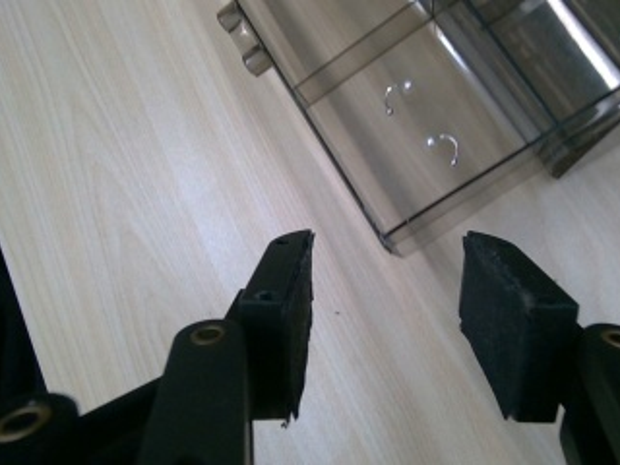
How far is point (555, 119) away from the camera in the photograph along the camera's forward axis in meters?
0.19

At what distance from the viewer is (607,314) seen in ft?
0.56

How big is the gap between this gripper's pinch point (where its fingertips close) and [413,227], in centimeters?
9.0

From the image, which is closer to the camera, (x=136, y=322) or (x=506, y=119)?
(x=506, y=119)

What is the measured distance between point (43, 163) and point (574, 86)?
28.1 cm

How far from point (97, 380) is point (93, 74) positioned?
0.17 meters

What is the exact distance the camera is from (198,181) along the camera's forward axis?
224 mm

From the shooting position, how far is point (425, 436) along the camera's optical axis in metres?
0.18

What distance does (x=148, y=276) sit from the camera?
22.2 cm

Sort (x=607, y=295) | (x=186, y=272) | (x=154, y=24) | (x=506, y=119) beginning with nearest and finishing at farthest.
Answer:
(x=607, y=295) → (x=506, y=119) → (x=186, y=272) → (x=154, y=24)

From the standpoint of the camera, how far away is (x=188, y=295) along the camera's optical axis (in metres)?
0.21

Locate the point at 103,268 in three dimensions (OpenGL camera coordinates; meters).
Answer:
(-0.107, -0.019, -0.228)

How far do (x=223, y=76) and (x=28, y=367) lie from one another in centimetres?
24.4

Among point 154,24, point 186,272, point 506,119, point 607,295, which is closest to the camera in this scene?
point 607,295

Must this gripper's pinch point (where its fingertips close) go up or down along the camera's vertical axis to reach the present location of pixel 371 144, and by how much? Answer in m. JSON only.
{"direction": "up", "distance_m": 0.050}

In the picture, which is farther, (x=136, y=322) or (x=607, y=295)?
(x=136, y=322)

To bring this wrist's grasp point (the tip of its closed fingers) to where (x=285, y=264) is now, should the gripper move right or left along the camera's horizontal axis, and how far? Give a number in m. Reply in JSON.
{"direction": "left", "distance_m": 0.023}

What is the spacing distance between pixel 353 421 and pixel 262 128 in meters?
0.15

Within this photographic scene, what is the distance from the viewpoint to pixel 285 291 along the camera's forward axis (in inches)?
2.99

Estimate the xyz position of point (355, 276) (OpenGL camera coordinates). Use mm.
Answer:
(22, -21, -198)

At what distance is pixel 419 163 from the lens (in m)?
0.20

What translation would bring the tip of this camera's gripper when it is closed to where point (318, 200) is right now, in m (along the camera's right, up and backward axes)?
(-0.014, 0.022, -0.096)

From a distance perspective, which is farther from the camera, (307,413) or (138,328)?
(138,328)

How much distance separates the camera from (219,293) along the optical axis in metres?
0.21

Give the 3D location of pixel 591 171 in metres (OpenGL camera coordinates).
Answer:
(0.129, 0.028, -0.181)

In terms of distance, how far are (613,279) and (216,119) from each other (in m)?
0.21

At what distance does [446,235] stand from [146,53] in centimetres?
19.4
